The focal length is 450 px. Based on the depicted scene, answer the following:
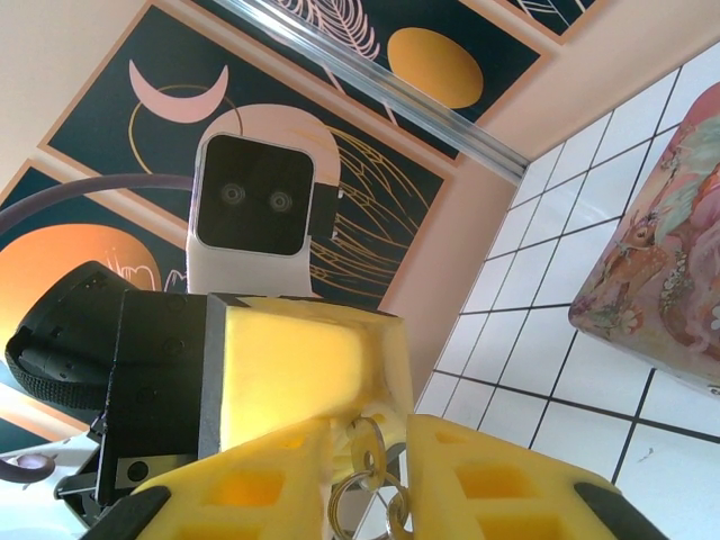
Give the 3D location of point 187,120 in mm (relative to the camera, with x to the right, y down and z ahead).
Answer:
(-298, -265, 763)

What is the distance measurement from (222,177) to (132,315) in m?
0.057

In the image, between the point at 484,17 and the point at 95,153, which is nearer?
the point at 484,17

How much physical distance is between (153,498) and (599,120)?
0.699 meters

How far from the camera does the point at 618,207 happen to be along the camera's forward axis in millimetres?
464

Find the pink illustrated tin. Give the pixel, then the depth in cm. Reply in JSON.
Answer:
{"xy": [664, 259], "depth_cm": 24.1}

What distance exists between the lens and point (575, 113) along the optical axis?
672 millimetres

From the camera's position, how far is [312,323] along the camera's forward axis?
9.5cm

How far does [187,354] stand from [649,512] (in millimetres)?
288

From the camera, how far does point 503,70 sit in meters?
0.674

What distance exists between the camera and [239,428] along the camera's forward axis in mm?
95

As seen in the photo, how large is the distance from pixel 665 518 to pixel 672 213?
0.177 m

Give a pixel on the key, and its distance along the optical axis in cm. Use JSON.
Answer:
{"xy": [366, 448], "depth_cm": 9.0}

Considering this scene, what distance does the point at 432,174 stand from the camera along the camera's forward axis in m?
0.837

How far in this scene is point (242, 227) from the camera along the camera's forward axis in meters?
0.167

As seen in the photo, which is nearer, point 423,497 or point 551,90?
point 423,497

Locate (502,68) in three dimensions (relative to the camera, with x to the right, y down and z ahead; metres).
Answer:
(0.217, -0.314, 0.671)

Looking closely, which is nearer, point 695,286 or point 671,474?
point 695,286

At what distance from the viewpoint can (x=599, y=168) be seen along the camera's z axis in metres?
0.544
